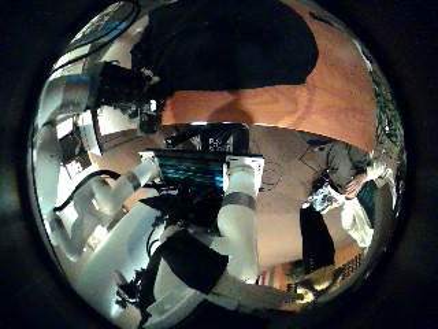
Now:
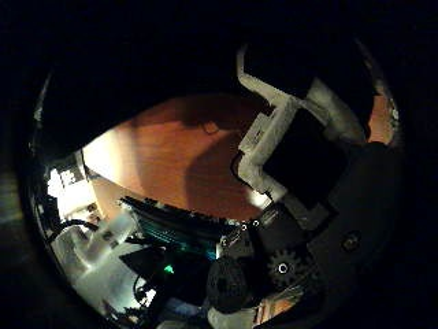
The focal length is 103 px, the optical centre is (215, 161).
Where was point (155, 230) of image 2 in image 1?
[173, 168]
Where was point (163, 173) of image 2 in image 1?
[193, 100]
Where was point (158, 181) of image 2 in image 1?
[188, 107]
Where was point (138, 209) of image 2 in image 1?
[160, 151]
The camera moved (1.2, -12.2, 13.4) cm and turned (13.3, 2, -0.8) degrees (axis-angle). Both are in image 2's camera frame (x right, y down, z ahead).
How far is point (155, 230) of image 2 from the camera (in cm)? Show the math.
In image 1: (173, 168)
Lens distortion: too large to triangulate
Estimated depth ~ 30.5 cm
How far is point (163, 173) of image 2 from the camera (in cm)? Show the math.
In image 1: (193, 100)
Lens distortion: too large to triangulate
Estimated depth ~ 15.0 cm
